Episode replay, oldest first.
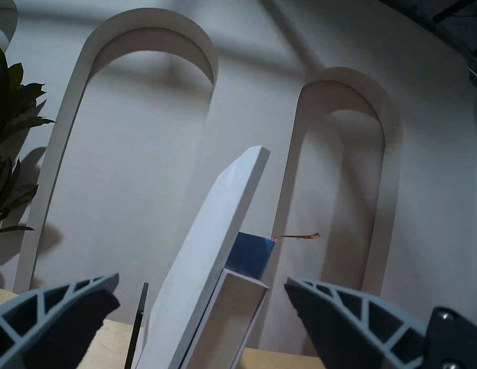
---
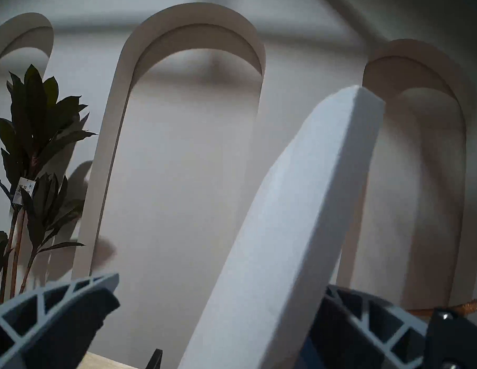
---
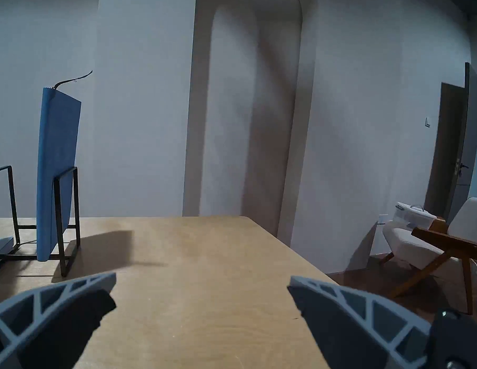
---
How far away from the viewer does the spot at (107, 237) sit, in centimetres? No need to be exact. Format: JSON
{"value_cm": 45}
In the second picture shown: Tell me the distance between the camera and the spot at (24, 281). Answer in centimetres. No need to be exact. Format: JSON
{"value_cm": 101}
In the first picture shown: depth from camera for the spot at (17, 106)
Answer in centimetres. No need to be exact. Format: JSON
{"value_cm": 98}
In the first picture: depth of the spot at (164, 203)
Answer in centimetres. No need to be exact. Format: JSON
{"value_cm": 148}
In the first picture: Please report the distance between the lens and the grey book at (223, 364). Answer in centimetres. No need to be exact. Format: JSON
{"value_cm": 19}
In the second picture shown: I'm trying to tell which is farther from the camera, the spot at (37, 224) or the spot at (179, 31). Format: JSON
{"value": "spot at (179, 31)"}
